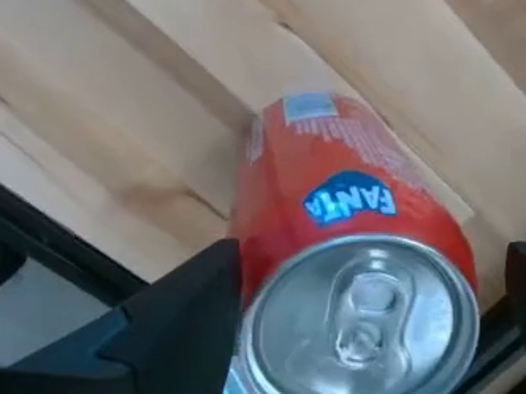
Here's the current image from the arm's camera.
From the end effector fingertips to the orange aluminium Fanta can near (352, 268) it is 0.8 centimetres.
